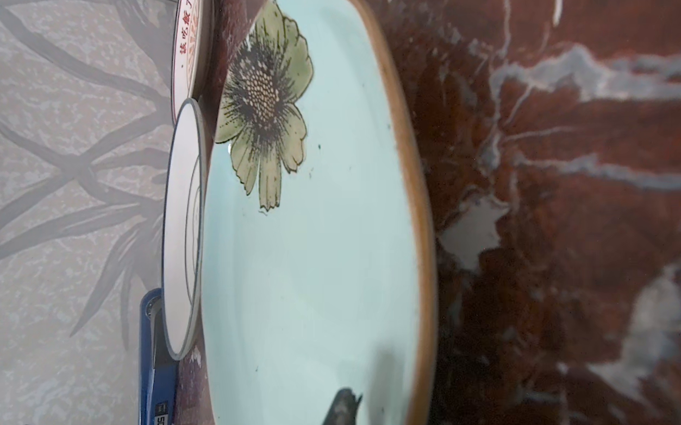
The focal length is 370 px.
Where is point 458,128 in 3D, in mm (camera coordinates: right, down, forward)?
(30, -20, 91)

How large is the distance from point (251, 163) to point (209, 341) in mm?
98

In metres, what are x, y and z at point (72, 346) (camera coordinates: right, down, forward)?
(-0.376, 0.177, 0.575)

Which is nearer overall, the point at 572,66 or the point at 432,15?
the point at 572,66

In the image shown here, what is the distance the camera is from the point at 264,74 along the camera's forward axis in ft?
0.564

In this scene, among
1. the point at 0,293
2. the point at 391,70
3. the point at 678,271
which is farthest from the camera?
the point at 0,293

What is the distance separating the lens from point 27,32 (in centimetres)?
55.9

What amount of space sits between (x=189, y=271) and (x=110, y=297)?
336 millimetres

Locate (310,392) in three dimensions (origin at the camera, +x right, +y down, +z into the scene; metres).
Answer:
(-0.010, 0.062, 0.141)

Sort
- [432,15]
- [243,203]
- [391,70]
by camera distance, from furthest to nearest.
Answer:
[243,203] → [432,15] → [391,70]

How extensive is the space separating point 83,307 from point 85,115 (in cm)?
26.5

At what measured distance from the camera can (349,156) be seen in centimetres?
11.8

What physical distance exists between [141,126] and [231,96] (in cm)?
50.0

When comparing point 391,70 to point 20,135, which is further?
point 20,135

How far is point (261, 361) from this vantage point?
18.4cm

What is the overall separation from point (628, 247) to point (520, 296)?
2.3 centimetres

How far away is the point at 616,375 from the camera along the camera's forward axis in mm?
59

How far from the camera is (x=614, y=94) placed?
0.059 meters

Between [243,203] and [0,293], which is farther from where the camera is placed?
[0,293]

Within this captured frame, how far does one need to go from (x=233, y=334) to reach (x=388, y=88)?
17.3 centimetres

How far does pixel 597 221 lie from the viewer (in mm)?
61

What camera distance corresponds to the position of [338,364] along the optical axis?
124 millimetres

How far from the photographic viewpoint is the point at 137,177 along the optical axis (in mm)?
617
